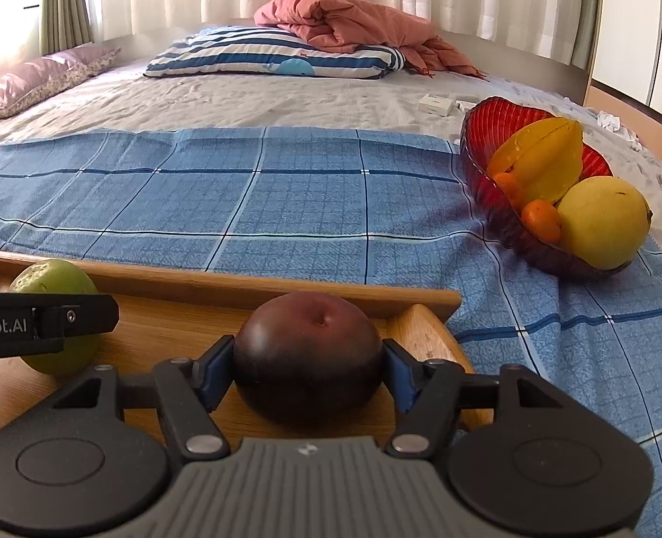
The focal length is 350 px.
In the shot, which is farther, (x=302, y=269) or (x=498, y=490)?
(x=302, y=269)

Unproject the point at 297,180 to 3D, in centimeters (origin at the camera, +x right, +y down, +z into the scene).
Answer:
(-3.2, -8.6, 33.7)

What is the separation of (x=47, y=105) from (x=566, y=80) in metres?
2.026

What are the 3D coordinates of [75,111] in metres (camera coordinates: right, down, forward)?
(-0.587, -0.363, 0.598)

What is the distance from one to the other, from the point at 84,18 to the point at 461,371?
1.808 m

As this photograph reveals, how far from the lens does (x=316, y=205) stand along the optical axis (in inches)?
12.11

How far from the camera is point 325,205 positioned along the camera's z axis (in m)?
0.308

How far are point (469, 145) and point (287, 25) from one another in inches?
31.49

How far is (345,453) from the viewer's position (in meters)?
0.056

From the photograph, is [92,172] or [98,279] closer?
[98,279]

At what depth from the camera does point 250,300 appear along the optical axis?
199 millimetres

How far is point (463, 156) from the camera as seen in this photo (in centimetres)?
30.6

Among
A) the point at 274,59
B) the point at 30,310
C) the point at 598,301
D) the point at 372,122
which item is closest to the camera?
the point at 30,310

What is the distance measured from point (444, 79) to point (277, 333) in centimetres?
104.4

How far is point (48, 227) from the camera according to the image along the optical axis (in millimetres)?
258

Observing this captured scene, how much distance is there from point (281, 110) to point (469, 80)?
2.499 ft

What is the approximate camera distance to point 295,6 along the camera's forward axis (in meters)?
0.740

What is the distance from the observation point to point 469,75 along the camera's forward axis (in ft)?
3.473

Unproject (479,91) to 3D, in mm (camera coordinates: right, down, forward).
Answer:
(420, -483, 829)

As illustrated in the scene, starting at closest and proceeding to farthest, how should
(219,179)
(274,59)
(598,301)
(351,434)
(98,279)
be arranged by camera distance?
1. (351,434)
2. (98,279)
3. (598,301)
4. (219,179)
5. (274,59)

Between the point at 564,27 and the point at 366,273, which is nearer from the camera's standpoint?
the point at 366,273

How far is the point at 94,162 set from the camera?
0.348 metres

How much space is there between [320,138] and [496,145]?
7.74 inches
